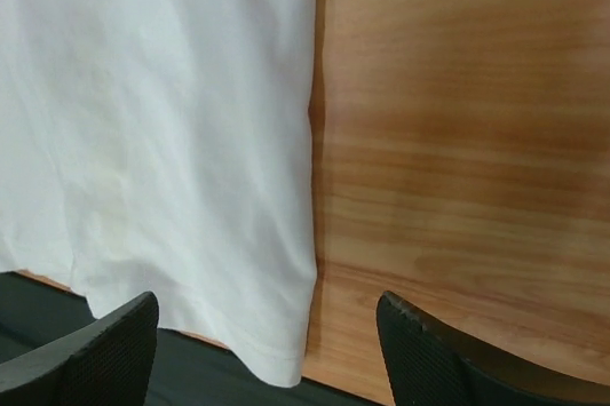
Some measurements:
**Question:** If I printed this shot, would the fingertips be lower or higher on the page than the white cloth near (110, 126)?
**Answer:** lower

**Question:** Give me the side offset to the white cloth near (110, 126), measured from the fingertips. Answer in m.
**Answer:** left 0.068

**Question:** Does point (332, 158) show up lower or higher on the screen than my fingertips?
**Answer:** higher

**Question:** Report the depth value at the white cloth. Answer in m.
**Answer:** 0.189

